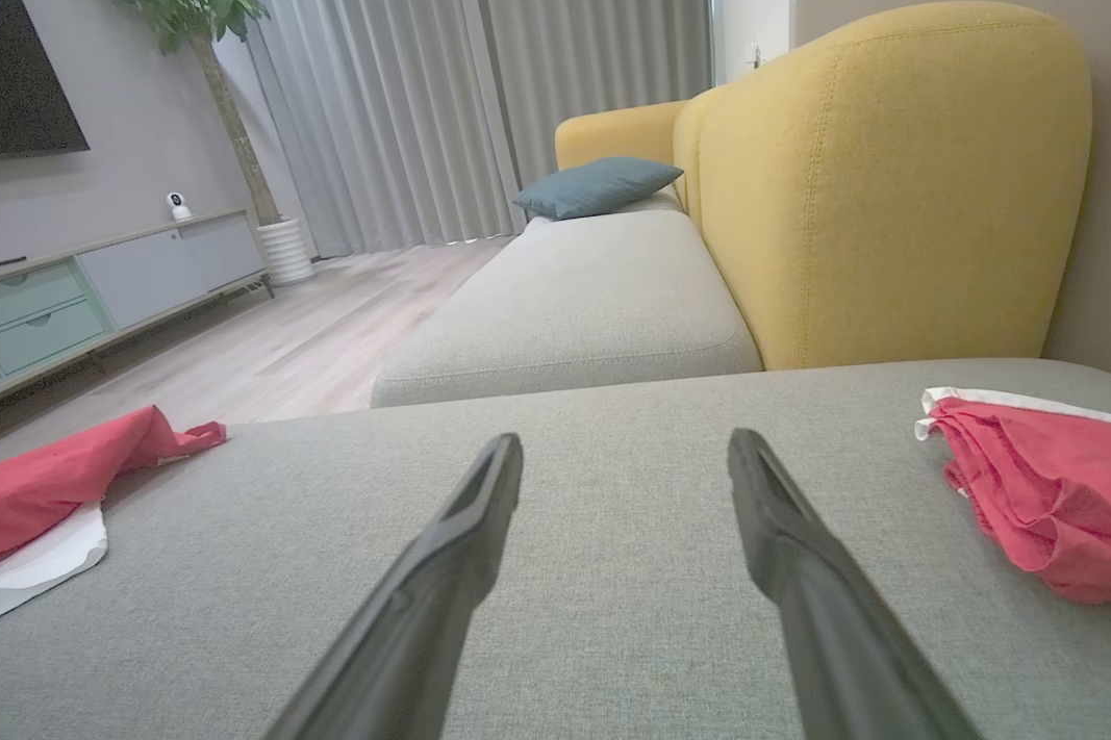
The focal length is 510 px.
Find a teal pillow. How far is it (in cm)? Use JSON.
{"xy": [591, 189], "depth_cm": 166.9}
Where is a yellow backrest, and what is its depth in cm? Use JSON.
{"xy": [892, 160], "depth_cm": 49.8}
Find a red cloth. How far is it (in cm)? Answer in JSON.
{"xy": [139, 436], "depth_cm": 45.9}
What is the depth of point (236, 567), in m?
0.333
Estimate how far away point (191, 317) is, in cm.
273.4
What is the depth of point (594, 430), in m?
0.422
